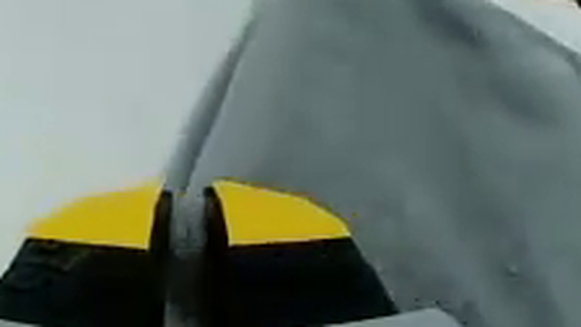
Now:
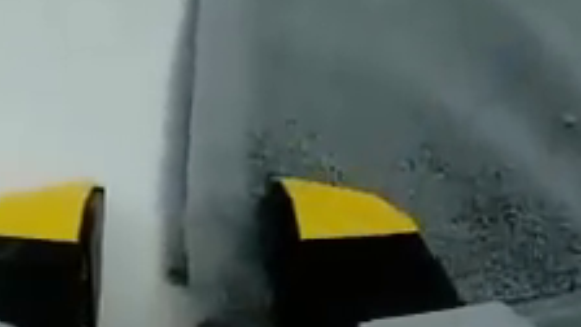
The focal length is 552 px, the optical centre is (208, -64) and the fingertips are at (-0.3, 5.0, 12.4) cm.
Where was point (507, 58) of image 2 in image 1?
[473, 204]
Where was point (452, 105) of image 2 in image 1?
[420, 221]
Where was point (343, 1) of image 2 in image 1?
[355, 109]
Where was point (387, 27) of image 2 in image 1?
[386, 142]
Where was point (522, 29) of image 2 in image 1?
[492, 188]
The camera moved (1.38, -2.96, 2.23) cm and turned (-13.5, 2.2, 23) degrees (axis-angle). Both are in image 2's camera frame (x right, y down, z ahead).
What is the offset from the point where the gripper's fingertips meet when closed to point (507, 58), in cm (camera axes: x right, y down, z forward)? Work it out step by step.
Same point in image 1: (473, 204)
Lens distortion: too large to triangulate
Estimated depth ~ 17.8 cm
Right of the camera ~ 11.0 cm
Down from the camera ~ 4.5 cm
From the fingertips = (right, down, depth) - fingertips = (11.0, 4.5, 17.8) - (-0.3, 5.0, 12.4) = (11.3, -0.5, 5.4) cm
Between the fingers? no
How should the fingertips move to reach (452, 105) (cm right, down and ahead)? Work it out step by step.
Same point in image 1: (420, 221)
Lens distortion: too large to triangulate
Estimated depth ~ 15.8 cm
Right of the camera ~ 7.8 cm
Down from the camera ~ 5.4 cm
From the fingertips = (right, down, depth) - fingertips = (7.8, 5.4, 15.8) - (-0.3, 5.0, 12.4) = (8.1, 0.4, 3.4) cm
Between the fingers? no
